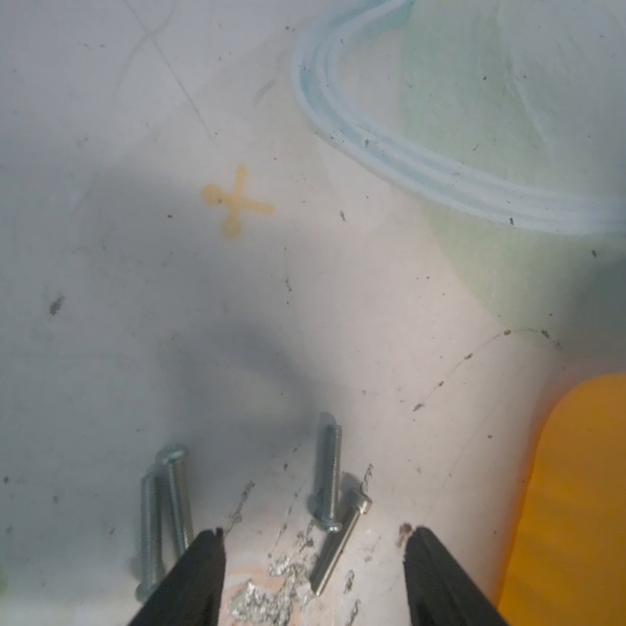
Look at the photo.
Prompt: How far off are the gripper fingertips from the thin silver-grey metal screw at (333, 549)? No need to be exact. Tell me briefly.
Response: I estimate 0.04 m.

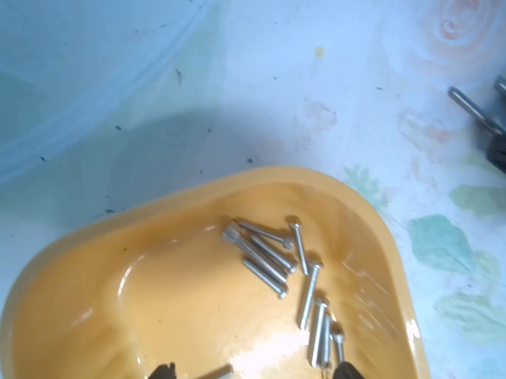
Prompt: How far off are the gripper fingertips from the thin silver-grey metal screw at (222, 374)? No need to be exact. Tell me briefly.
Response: I estimate 0.08 m.

